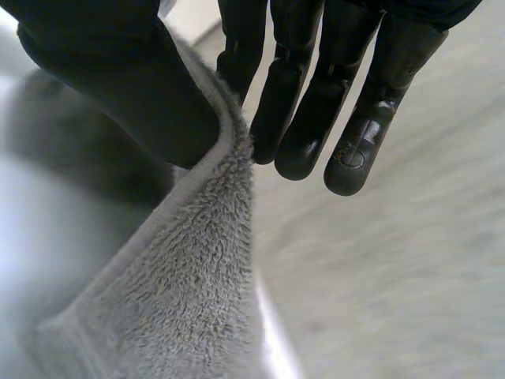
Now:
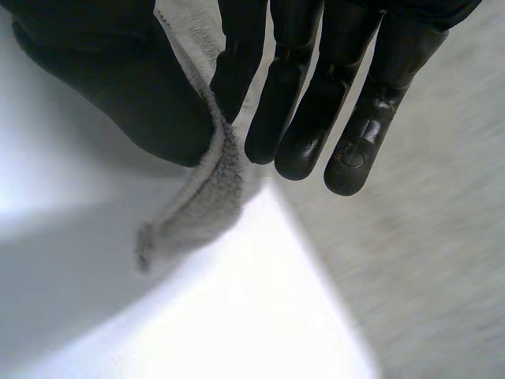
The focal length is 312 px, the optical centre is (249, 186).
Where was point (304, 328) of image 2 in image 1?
out of view
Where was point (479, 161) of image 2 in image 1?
out of view
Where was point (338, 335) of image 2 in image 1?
out of view
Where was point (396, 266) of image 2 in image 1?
out of view
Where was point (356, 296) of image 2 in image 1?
out of view
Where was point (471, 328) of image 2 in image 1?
out of view
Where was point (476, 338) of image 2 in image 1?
out of view
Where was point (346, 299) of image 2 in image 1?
out of view
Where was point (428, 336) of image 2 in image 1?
out of view
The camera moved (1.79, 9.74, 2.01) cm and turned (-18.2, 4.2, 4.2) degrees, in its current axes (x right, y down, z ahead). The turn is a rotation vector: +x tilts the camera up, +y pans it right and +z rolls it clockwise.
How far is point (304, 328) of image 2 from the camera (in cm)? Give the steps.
Same point in image 1: out of view, so can't triangulate
Depth ≈ 46.1 cm
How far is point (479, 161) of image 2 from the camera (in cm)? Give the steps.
Same point in image 1: out of view, so can't triangulate
Depth ≈ 50.2 cm
